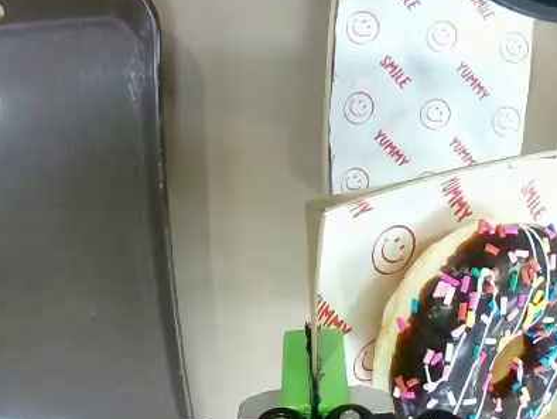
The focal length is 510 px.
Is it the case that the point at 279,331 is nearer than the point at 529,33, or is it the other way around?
the point at 529,33

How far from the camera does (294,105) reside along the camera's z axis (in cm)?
28.2

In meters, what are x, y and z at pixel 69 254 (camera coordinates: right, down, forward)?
(-0.133, 0.028, 0.308)

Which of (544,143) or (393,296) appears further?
(544,143)

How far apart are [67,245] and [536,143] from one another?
0.965 feet

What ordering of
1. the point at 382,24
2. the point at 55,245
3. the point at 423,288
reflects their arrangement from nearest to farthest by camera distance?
the point at 423,288 → the point at 382,24 → the point at 55,245

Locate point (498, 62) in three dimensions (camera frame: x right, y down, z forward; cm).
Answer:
(12.4, -8.4, 26.5)

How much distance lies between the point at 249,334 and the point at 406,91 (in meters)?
0.185

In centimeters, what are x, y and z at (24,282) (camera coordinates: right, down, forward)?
(-17.3, 4.9, 31.7)

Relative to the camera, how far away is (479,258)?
15.4 cm

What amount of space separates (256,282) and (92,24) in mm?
183

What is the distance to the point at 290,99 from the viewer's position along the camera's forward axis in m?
0.282

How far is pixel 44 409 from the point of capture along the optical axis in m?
0.359

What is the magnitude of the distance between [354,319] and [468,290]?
0.124 ft

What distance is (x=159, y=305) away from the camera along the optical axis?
320mm

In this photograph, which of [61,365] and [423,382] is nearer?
[423,382]

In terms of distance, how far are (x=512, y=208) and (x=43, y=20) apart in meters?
0.260

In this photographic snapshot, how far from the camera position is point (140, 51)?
265 mm

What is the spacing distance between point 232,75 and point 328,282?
0.530 feet

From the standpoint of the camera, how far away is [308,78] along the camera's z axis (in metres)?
0.278

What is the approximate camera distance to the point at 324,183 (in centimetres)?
29.2

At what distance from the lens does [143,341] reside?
0.331 m

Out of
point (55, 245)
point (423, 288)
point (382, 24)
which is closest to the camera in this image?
point (423, 288)
